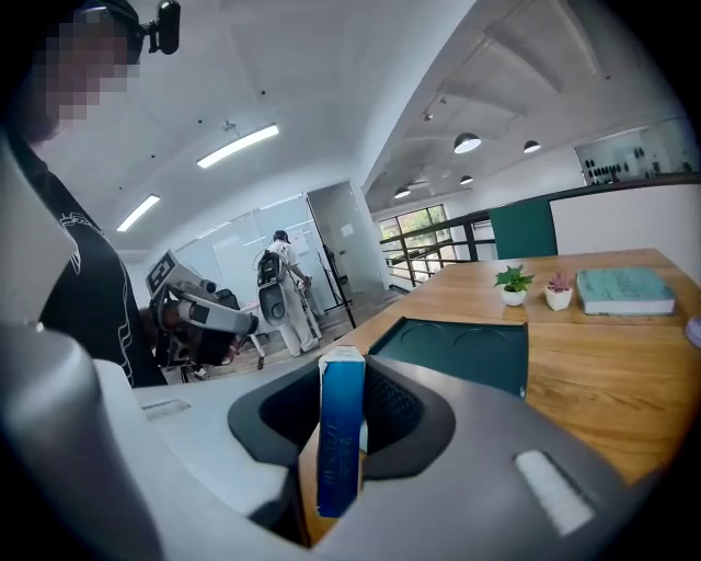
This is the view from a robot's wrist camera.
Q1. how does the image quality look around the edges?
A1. fisheye distortion with dark corners

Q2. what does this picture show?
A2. it shows a wide-angle view from a gripper holding a slim blue box next to a wooden table, with two people in the bright room behind.

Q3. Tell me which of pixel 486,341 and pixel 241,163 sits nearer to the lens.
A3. pixel 486,341

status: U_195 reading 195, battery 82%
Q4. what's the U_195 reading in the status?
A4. the U_195 reading is 195.

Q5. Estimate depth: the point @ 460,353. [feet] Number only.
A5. 0.7

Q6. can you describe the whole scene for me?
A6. a gripper is holding a narrow blue box with a white top end beside a wooden table with a dark green tray, two small potted plants and a teal book on it. on the left, someone in a black t-shirt with a blurred face is holding a piece of equipment, and another person wearing a backpack stands further back. the room is bright, with white walls, ceiling lights and a railing near a window.

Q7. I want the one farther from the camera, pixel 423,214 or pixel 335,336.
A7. pixel 423,214

